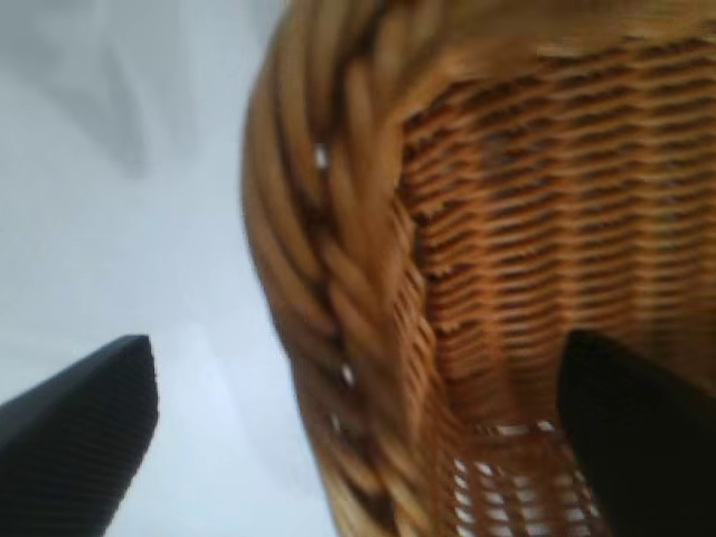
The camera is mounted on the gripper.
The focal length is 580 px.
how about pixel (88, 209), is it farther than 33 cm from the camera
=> no
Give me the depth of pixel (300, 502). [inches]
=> Somewhere near 7.3 in.
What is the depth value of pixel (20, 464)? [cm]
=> 7.7 cm from the camera.
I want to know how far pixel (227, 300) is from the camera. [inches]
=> Roughly 5.9 in.
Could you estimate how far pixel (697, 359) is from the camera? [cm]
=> The camera is 17.6 cm from pixel (697, 359).
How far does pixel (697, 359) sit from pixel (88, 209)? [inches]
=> That's roughly 6.9 in.
